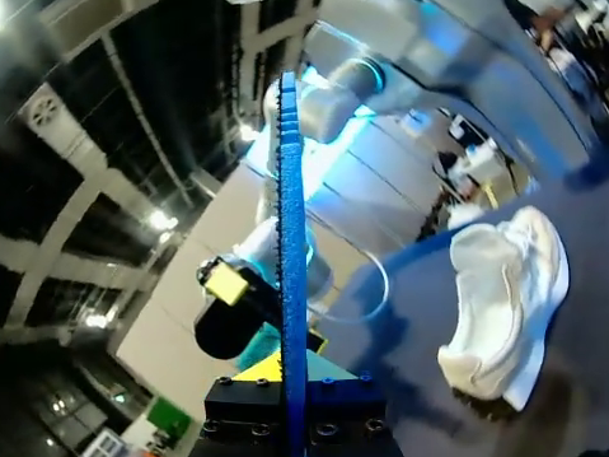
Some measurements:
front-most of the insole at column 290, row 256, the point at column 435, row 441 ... The insole at column 290, row 256.
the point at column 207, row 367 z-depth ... 2.24 m.
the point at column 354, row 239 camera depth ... 2.45 m.
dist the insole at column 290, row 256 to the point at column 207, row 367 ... 2.70 m.
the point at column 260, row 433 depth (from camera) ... 0.06 m.
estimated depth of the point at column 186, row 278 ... 2.30 m.
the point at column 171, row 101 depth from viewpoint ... 4.58 m.
